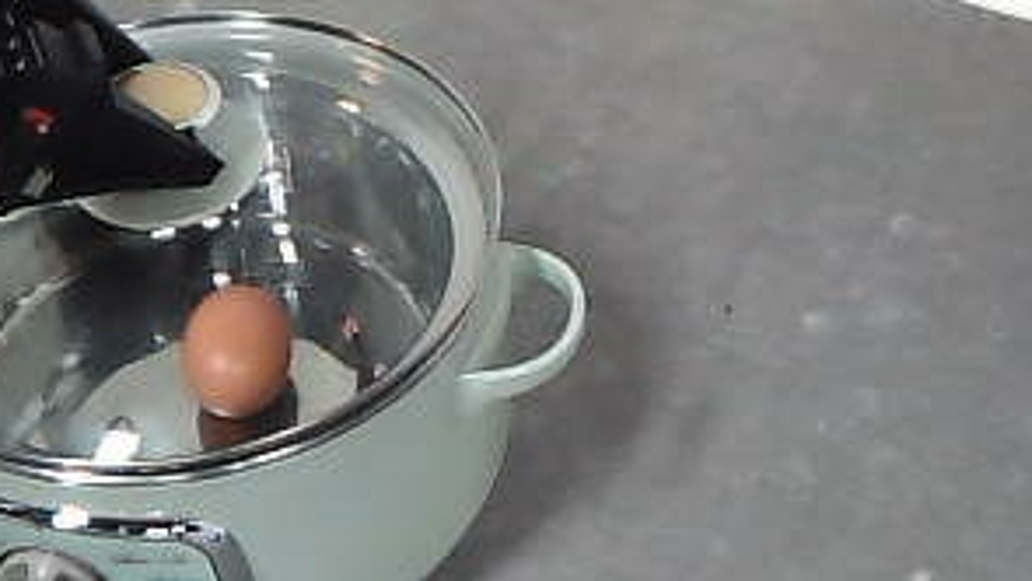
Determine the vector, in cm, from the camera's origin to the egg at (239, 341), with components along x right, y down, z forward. -10.4, 0.5, 60.2
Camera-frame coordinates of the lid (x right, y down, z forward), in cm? -19.9, 0.3, 64.1
